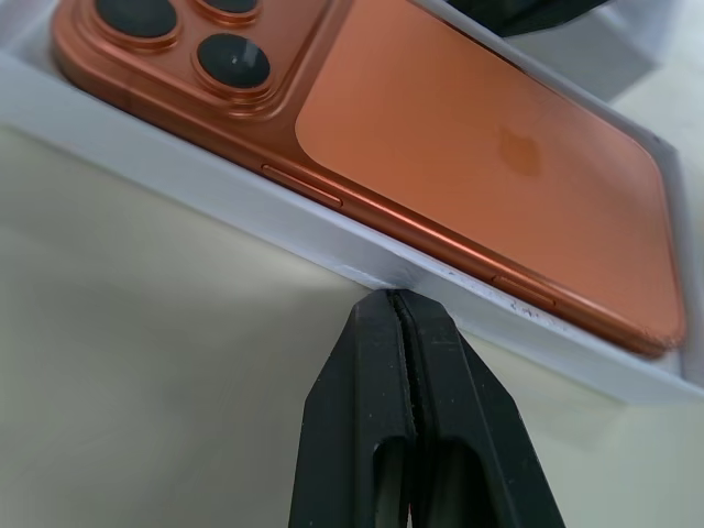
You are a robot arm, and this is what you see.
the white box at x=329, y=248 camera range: 9.2 cm
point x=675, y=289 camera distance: 11.5 cm
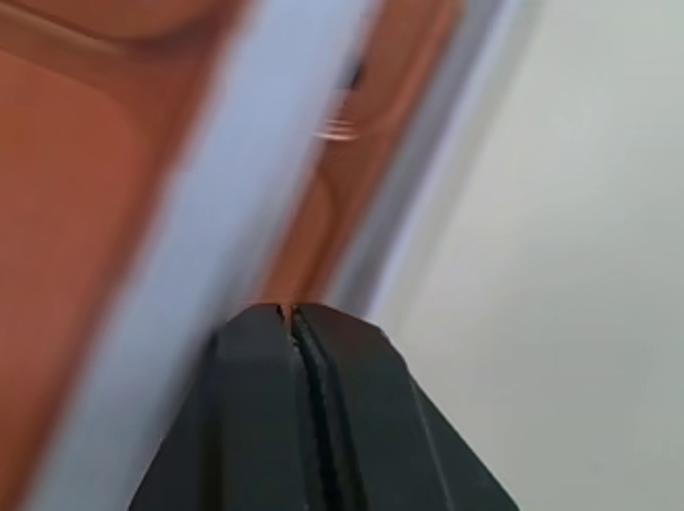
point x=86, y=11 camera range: 8.3 cm
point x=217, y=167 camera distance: 8.5 cm
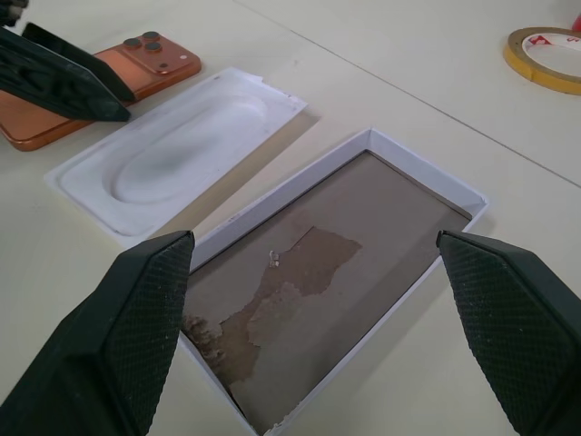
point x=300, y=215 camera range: 22.1 cm
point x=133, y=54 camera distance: 31.3 cm
